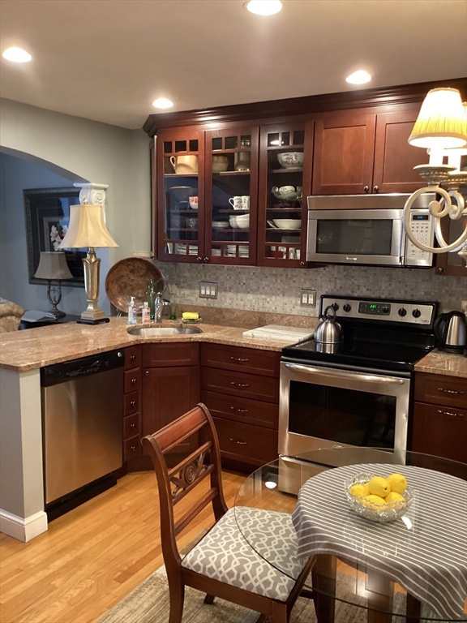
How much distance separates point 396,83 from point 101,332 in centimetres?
232

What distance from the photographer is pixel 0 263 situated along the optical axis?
607cm

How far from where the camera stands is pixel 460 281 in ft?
10.3

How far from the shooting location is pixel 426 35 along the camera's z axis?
2.18 m

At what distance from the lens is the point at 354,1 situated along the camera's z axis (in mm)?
1880

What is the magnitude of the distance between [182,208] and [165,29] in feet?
5.43

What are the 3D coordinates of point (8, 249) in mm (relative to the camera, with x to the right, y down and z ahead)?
(-2582, -712, 6023)

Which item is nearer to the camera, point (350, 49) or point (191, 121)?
point (350, 49)

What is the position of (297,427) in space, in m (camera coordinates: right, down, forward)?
(0.37, 0.68, 3.08)

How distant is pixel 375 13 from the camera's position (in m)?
1.97

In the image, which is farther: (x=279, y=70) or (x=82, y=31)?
(x=279, y=70)

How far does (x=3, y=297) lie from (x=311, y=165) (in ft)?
14.1

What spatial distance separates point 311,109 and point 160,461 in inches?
94.2

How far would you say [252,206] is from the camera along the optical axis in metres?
3.44

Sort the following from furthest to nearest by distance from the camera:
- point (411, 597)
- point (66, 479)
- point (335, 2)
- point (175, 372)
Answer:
point (175, 372)
point (66, 479)
point (335, 2)
point (411, 597)

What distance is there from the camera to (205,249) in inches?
144

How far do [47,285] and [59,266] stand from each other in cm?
53

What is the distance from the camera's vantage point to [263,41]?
2.26 m

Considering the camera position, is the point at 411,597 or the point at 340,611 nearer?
the point at 411,597

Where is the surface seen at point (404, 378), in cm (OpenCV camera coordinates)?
(88, 34, 271)

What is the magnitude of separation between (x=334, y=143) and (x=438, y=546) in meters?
2.39

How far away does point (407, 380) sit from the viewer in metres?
2.70

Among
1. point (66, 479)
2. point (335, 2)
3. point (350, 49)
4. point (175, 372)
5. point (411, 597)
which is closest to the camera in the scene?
point (411, 597)
